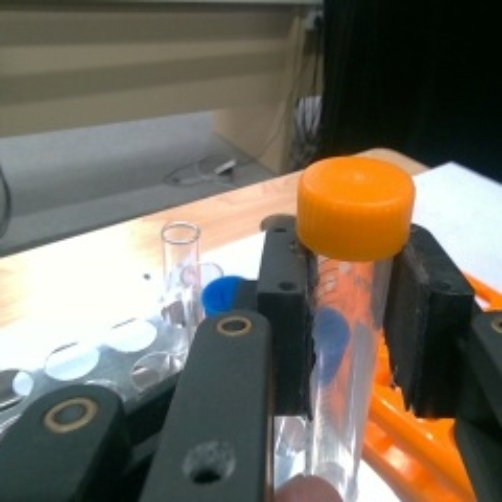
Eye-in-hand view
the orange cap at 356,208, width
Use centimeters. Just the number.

2.1

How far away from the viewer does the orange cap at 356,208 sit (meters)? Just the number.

0.077

